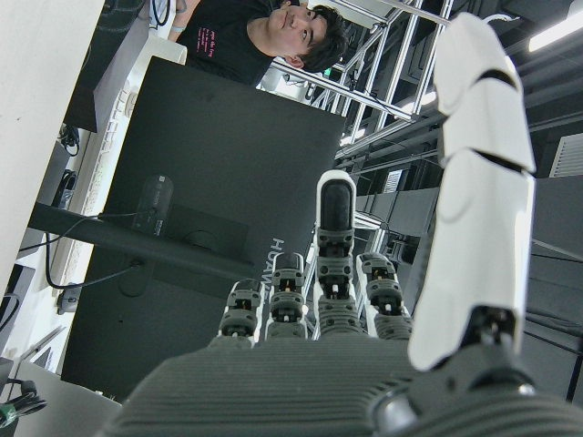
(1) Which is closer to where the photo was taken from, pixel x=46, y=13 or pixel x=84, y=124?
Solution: pixel x=46, y=13
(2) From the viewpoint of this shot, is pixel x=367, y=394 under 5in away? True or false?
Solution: true
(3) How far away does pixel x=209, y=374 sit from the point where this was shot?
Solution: 3.5in
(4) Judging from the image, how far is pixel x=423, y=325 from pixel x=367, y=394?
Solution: 0.7in
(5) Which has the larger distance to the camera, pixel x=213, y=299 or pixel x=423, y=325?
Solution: pixel x=213, y=299
